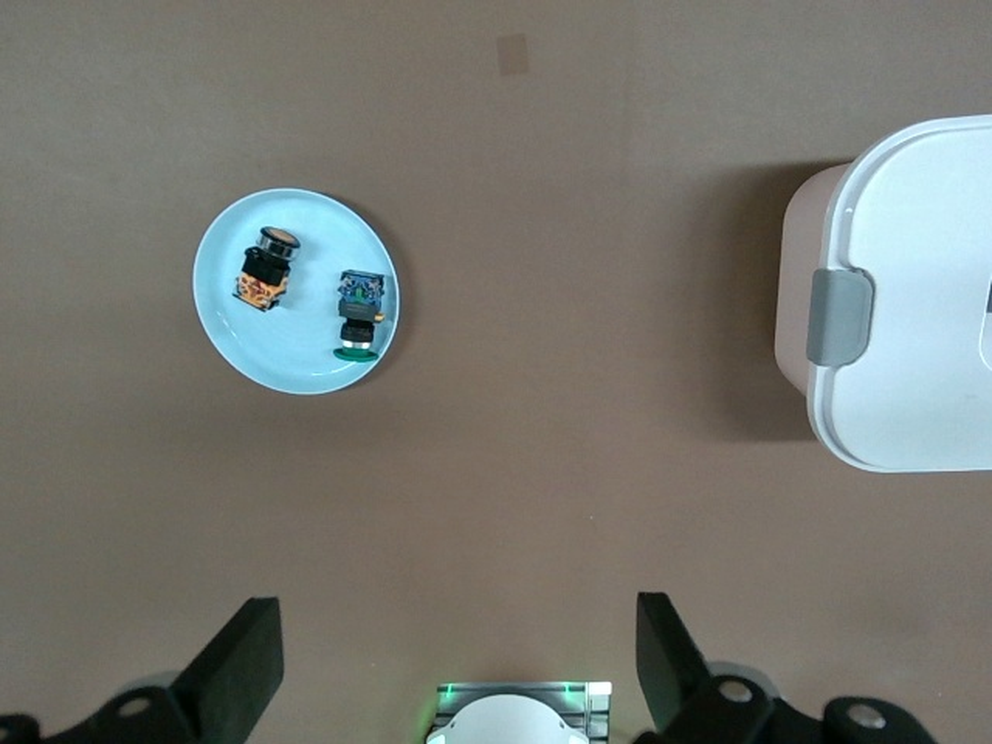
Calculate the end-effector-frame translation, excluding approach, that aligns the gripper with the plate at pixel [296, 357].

183 mm to the left and 47 mm up should do it.

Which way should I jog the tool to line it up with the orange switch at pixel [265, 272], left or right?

I'm going with left.

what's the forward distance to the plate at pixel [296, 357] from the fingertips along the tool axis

407 mm ahead.

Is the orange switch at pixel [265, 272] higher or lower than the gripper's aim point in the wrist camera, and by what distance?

Target offset 123 mm up.

